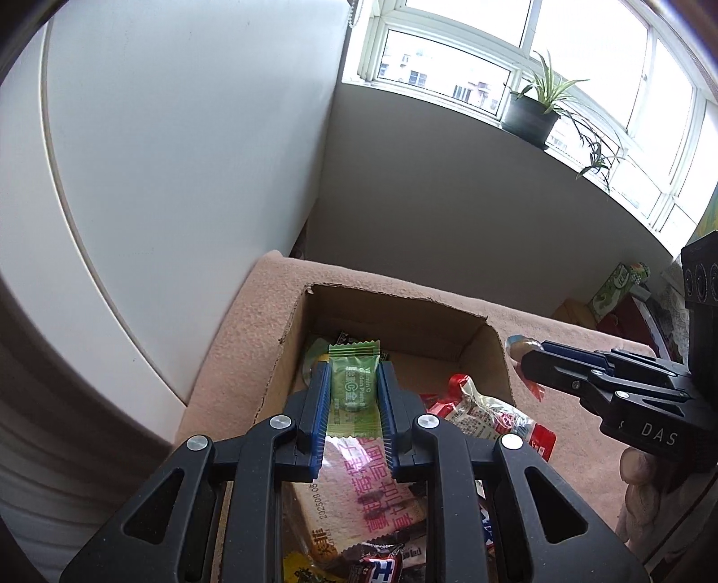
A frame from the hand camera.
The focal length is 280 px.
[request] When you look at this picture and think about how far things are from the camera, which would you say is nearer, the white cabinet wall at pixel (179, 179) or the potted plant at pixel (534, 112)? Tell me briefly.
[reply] The white cabinet wall is closest.
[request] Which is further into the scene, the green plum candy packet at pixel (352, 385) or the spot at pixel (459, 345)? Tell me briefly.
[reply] It would be the spot at pixel (459, 345).
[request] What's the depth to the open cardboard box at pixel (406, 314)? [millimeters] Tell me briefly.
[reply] 229 mm from the camera.
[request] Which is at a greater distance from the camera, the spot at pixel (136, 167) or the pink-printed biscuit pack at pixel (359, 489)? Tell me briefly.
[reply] the pink-printed biscuit pack at pixel (359, 489)
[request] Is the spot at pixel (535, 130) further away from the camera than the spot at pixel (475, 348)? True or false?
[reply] True.
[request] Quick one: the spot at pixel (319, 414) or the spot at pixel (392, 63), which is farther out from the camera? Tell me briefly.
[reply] The spot at pixel (392, 63) is further away.
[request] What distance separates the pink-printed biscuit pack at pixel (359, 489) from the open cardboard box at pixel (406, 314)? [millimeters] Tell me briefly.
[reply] Straight line: 143 mm.
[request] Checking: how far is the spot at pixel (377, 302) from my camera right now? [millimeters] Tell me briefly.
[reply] Its depth is about 224 mm.
